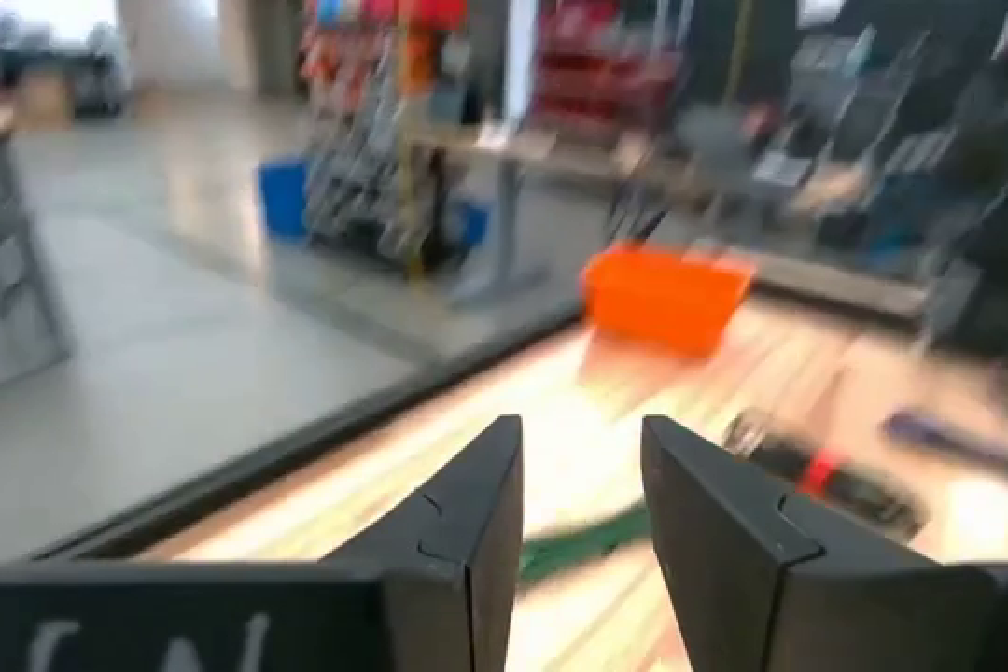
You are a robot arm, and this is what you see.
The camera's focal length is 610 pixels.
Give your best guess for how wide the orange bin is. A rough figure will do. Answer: 15 cm
